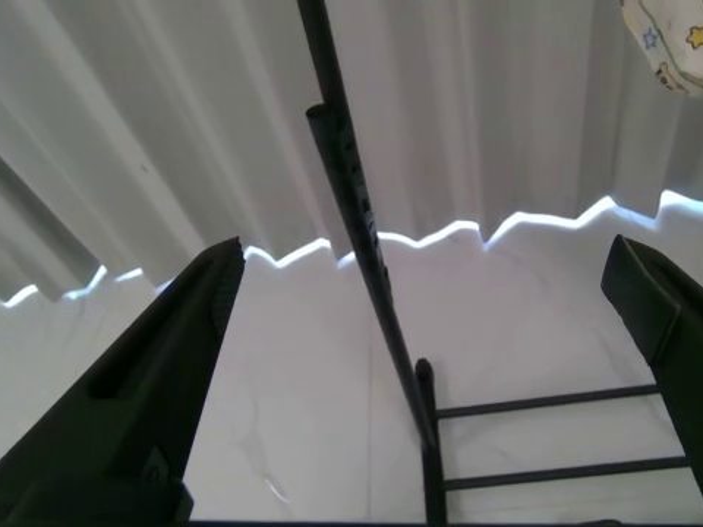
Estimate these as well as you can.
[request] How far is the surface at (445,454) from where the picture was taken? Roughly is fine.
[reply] 90 cm
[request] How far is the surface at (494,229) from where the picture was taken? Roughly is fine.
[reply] 123 cm
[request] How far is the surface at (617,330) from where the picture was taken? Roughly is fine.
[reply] 98 cm
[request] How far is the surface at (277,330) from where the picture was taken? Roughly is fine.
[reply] 119 cm
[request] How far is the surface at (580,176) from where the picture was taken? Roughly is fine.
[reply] 113 cm
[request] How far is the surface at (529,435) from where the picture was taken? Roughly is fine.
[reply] 88 cm
